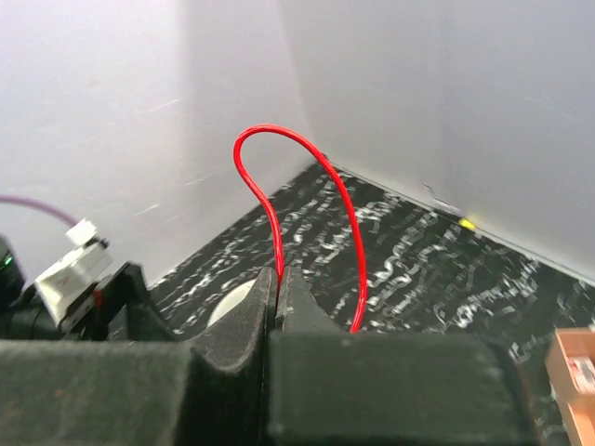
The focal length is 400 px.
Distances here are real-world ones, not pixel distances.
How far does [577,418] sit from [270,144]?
32.00 inches

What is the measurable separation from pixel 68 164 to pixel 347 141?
0.614 metres

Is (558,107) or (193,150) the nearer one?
(558,107)

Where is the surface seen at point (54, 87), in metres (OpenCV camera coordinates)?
(-0.415, -0.231, 0.690)

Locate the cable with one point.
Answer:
[301,141]

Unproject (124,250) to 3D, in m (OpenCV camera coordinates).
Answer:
(-0.386, 0.061, 0.899)

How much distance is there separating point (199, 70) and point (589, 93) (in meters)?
0.681

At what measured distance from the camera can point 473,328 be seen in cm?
66.5

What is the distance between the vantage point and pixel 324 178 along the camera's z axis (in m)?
1.047

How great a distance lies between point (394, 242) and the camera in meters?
0.840

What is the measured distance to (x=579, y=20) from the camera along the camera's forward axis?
1.611 feet

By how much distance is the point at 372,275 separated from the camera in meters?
0.795

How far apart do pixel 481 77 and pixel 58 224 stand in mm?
810

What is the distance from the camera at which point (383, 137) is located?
2.928 ft

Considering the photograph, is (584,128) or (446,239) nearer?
(584,128)

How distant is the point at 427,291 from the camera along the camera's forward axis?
73.7 centimetres

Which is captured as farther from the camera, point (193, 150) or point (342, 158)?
point (342, 158)

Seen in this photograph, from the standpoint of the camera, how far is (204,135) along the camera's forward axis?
0.904 metres
